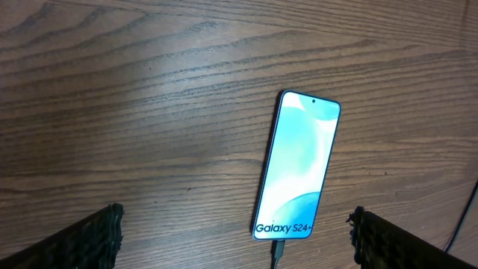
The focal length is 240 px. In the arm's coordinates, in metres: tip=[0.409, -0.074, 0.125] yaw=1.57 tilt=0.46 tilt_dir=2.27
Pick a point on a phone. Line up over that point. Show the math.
Phone: pixel (308, 113)
Spot straight below the gripper: (185, 149)
Gap right in the picture ≈ 0.122 m
Gap up in the picture ≈ 0.031 m
Picture right, in the arm's axes = (cos(yaw), sin(yaw)) = (cos(1.57), sin(1.57)) = (0.001, 1.000)
Picture up, in the arm's axes = (-sin(yaw), cos(yaw)) = (-1.000, 0.001)
Move = gap right × picture right + gap up × picture up = 0.122 × (0.001, 1.000) + 0.031 × (-1.000, 0.001) = (-0.031, 0.122) m
Goal = tip + move = (0.409, -0.074) + (-0.031, 0.122) = (0.378, 0.048) m
Distance to move = √((-0.031)² + 0.122²) = 0.126 m
Lined up before moving (within 0.02 m)? 0.126 ≥ 0.02, so no
